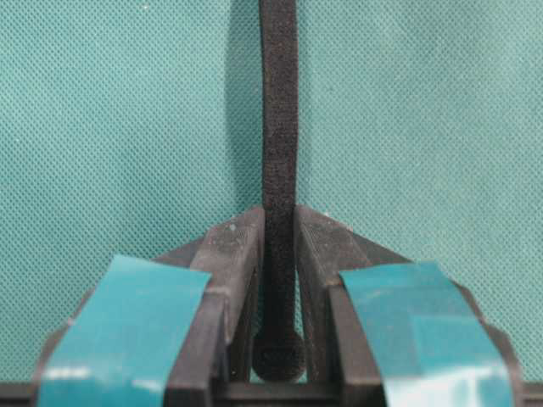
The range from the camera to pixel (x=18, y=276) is 144 mm.
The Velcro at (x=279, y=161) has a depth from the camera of 151 mm.
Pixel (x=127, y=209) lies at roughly 145 mm from the camera.
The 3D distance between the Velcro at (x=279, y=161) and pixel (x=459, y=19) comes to 64 mm.
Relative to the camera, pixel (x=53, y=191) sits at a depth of 145 mm.
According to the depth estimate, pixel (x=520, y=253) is 147 mm from the camera.
